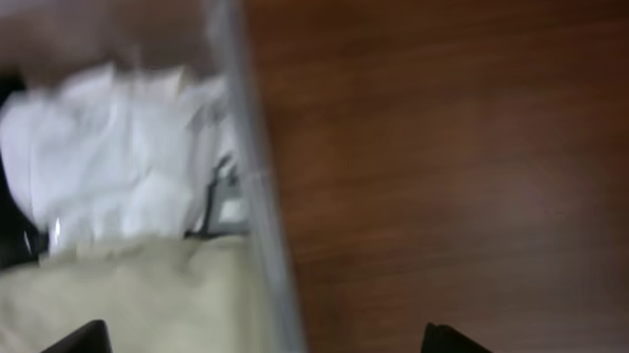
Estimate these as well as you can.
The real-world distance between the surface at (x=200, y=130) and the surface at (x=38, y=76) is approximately 17 centimetres.
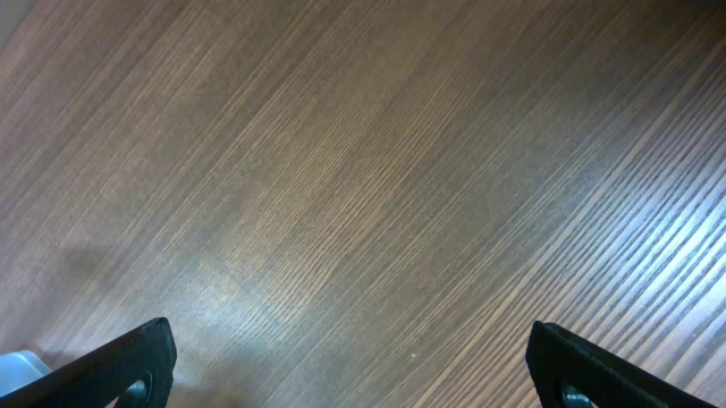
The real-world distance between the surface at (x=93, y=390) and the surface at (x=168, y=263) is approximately 29 centimetres.
